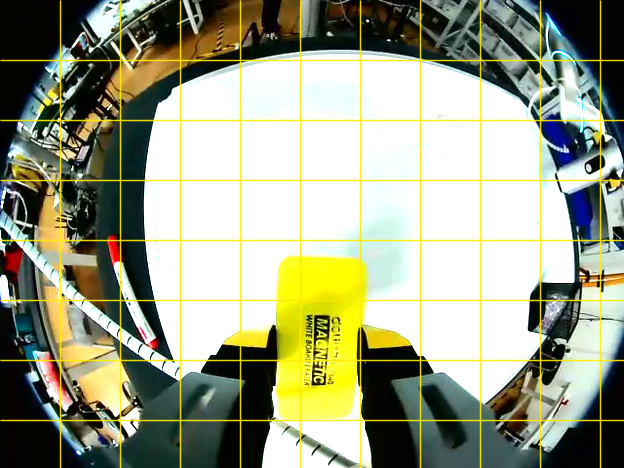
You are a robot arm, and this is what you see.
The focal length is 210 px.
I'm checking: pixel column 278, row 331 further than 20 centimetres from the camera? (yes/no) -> No.
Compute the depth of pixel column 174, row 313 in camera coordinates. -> 15.7 centimetres.
